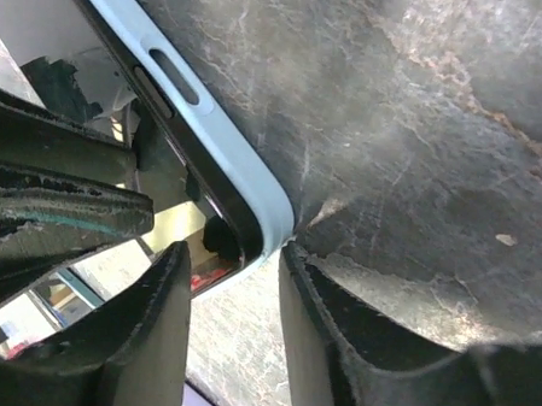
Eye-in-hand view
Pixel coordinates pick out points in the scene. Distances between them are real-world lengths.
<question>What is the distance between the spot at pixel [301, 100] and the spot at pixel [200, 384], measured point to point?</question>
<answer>19.9 cm</answer>
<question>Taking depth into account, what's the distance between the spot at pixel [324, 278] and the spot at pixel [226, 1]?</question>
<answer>6.7 cm</answer>
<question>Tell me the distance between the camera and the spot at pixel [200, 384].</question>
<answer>27.3 cm</answer>
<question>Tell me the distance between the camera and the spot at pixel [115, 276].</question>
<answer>28.2 cm</answer>
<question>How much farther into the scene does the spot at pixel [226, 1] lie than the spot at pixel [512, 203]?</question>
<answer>2.3 cm</answer>
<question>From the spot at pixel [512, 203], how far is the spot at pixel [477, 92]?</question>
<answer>2.2 cm</answer>
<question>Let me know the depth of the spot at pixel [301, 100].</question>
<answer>11.9 cm</answer>
